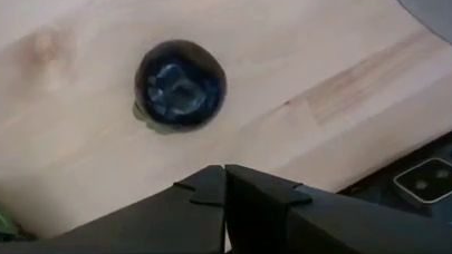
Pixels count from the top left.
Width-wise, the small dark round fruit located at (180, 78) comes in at 59 mm.
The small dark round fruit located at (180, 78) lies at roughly 225 mm from the camera.
